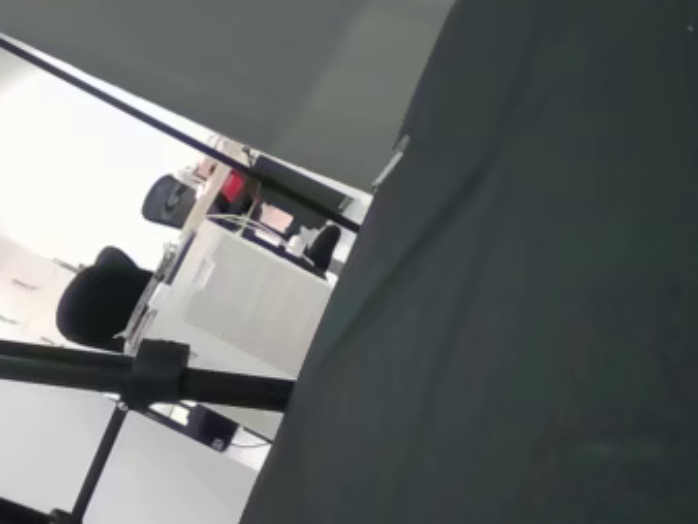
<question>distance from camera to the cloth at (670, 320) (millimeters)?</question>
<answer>Somewhere near 279 mm.</answer>
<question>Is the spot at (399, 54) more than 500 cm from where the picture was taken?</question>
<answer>no</answer>
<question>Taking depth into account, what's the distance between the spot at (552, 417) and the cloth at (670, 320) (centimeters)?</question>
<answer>It comes to 5.0 cm.</answer>
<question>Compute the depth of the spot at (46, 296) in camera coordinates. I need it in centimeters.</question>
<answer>Roughly 718.8 cm.</answer>
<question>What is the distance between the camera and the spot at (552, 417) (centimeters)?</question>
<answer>It's about 31.7 cm away.</answer>
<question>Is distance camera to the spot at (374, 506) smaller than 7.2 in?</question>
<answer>no</answer>
